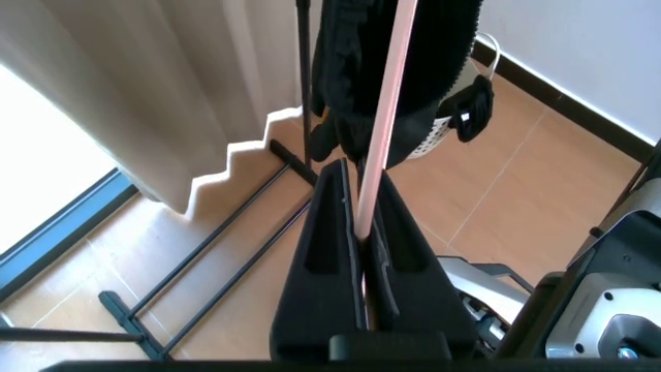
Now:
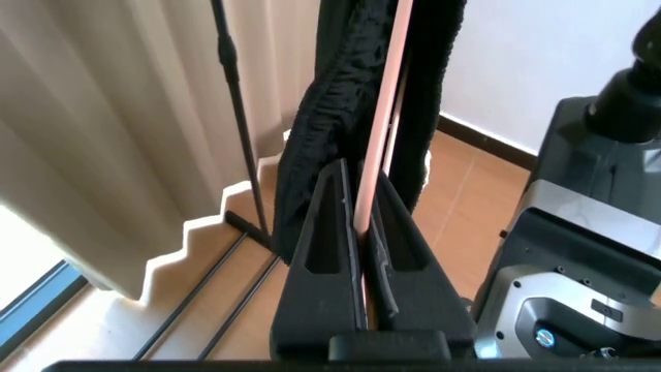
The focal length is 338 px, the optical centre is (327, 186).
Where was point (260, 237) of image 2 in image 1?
[303, 170]
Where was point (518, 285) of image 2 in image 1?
[610, 297]
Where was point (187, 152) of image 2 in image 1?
[240, 75]
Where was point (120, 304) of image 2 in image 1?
[167, 214]
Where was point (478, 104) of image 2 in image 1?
[563, 55]
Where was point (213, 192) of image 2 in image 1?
[260, 119]
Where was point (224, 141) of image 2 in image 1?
[277, 65]
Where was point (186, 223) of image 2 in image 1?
[230, 145]
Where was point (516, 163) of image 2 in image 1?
[586, 128]
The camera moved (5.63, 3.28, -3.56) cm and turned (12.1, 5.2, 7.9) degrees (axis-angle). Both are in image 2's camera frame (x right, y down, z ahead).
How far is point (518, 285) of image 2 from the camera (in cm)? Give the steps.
Same point in image 1: (610, 297)
Lens distortion: small
With the camera's turn undone = (610, 297) rotated by (-12.1, -5.2, -7.9) degrees = (598, 331)
Parallax in x = 598 − 518 = 80 px
Pixels from centre = 598 − 327 = 271 px
Depth = (focal length × move right − pixels from centre × move ahead) ÷ parallax = (338 × 5.63 − 271 × (-3.56)) ÷ 80 = (1902.94 − (-964.76)) ÷ 80 = 2867.7 ÷ 80 = 35.8 cm
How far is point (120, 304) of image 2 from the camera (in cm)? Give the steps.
Same point in image 1: (167, 214)
Lens distortion: small
With the camera's turn undone = (167, 214) rotated by (-12.1, -5.2, -7.9) degrees = (130, 318)
Parallax in y = 318 − 304 = 14 px
Pixels from centre = 318 − 186 = 132 px
Depth = (focal length × move down − pixels from centre × move ahead) ÷ parallax = (338 × 3.28 − 132 × (-3.56)) ÷ 14 = (1108.64 − (-469.92)) ÷ 14 = 1578.56 ÷ 14 = 112.8 cm
